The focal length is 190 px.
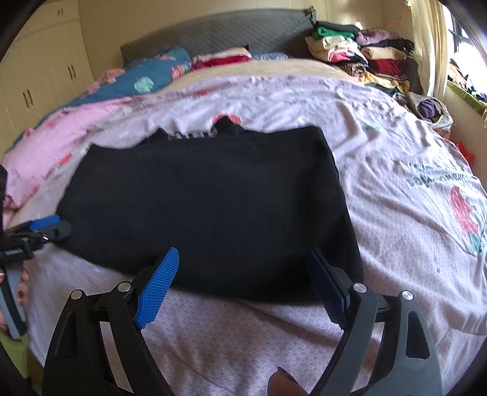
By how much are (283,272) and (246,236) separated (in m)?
0.04

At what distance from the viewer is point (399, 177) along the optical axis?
182 mm

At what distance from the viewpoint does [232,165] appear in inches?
7.71

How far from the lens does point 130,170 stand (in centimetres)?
22.7

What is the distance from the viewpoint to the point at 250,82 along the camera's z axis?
519mm

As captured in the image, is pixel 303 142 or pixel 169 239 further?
pixel 303 142

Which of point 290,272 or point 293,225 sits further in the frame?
point 293,225

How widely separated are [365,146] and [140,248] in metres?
0.32

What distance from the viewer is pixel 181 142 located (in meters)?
0.26

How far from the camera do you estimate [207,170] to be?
0.627 ft

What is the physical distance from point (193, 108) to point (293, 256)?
450mm

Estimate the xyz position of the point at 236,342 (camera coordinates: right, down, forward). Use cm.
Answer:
(-0.4, 9.5, 9.8)

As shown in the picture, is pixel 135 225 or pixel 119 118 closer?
pixel 135 225

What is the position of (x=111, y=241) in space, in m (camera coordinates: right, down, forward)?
(-0.127, 0.041, 0.147)

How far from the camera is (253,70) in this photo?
87.4 centimetres

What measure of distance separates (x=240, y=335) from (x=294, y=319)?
0.04 metres

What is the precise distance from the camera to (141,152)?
262mm
